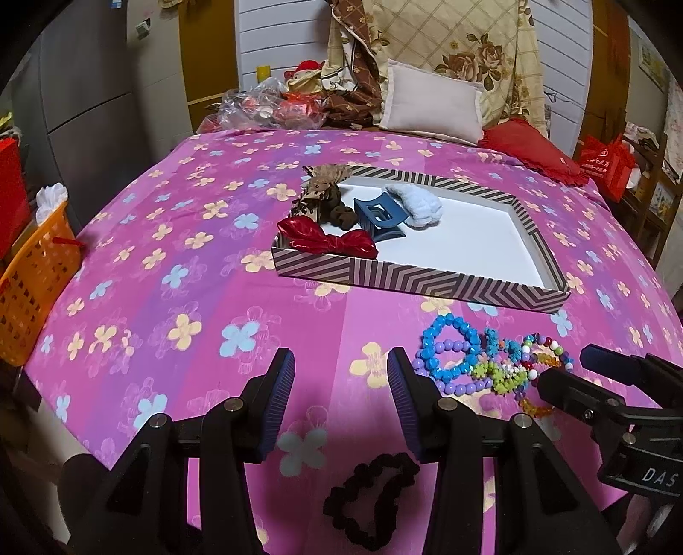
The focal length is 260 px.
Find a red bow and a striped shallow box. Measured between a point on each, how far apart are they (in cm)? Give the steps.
Red bow: at (327, 241), depth ≈ 26.4 cm
Striped shallow box: at (410, 277), depth ≈ 23.8 cm
Gap in the image plane ≈ 8.7 cm
Depth gap = 26.4 - 23.8 = 2.6 cm
Straight-line distance = sqrt(gap in the image plane^2 + depth gap^2) = sqrt(8.7^2 + 2.6^2) = 9.1 cm
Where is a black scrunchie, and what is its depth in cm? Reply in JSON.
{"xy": [367, 500], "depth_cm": 13.3}
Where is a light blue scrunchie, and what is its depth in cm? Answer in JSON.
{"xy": [416, 205], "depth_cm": 31.6}
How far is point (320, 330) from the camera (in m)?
0.23
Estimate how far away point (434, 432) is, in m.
0.07
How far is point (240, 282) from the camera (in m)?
0.27
